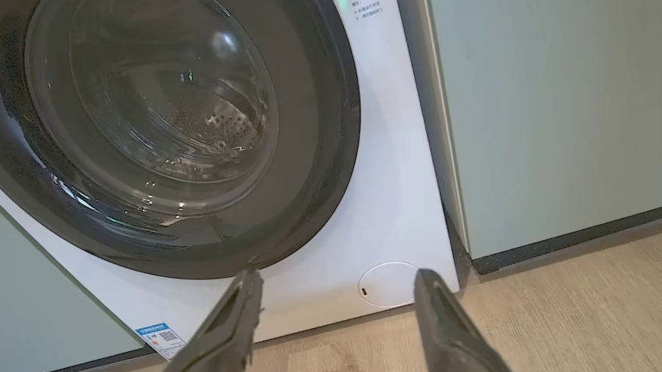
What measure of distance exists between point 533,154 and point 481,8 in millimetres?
217

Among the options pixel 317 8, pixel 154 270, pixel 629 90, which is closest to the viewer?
pixel 317 8

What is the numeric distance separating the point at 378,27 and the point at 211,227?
0.35 m

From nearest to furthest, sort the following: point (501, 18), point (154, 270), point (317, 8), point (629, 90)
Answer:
1. point (317, 8)
2. point (501, 18)
3. point (629, 90)
4. point (154, 270)

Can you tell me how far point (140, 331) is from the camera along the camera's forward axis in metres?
0.70

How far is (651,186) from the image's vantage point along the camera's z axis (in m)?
0.57

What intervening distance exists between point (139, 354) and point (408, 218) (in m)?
0.64

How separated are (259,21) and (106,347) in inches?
28.30

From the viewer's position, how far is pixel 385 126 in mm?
490

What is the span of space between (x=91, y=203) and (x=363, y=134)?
40.0 cm

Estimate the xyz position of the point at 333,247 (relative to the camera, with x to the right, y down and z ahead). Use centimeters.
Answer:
(0.3, 9.7, 58.9)

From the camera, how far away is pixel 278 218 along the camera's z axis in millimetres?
522

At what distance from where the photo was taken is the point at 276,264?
1.987 ft

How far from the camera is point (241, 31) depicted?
0.42 m

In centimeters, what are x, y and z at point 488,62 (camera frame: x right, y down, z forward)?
(19.0, -15.0, 46.9)

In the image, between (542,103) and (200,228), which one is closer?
(542,103)

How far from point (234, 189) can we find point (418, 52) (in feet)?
0.99

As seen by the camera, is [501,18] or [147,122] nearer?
[501,18]

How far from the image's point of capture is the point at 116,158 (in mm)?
531

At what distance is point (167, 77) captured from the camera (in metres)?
0.47

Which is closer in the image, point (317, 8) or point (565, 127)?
point (317, 8)

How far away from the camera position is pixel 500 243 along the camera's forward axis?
0.62 metres

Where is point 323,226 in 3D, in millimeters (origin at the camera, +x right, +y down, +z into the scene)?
(-11, 57, 521)
